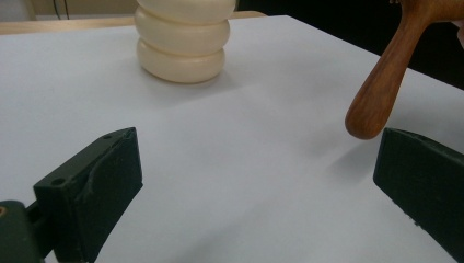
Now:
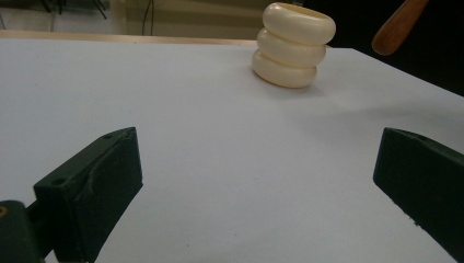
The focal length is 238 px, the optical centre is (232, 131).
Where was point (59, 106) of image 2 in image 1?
out of view
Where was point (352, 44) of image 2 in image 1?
[288, 10]
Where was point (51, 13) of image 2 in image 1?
out of view
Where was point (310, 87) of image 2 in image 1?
[219, 76]
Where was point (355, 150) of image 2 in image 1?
[263, 168]
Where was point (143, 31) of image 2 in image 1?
[56, 7]
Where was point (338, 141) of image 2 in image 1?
[242, 158]
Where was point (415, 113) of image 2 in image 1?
[345, 93]
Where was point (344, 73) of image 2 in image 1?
[269, 51]
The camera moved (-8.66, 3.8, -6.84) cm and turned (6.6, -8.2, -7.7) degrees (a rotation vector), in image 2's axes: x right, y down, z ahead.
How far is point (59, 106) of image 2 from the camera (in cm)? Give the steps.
Match in image 1: out of view, so can't triangulate
Depth by eye ≈ 21.9 cm
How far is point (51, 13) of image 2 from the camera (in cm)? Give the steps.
Match in image 1: out of view, so can't triangulate
Depth by eye ≈ 250.5 cm
